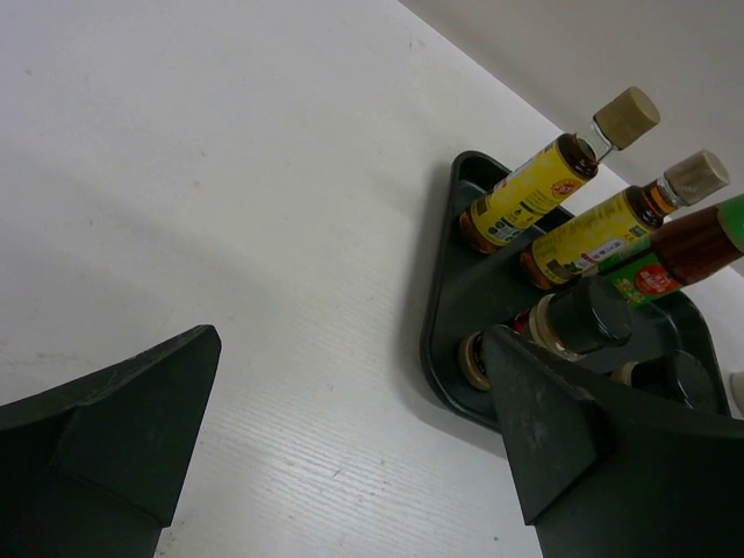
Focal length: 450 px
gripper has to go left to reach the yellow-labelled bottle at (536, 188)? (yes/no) no
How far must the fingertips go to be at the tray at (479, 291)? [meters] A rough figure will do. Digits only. 0.23
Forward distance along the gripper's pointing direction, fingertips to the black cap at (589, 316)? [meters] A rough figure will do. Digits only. 0.05
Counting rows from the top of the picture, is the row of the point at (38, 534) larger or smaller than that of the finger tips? larger
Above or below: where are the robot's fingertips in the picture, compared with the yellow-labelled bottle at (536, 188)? below
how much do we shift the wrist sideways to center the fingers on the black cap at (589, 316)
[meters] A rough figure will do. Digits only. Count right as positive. +0.12
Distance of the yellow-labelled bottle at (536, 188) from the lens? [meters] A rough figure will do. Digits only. 0.32
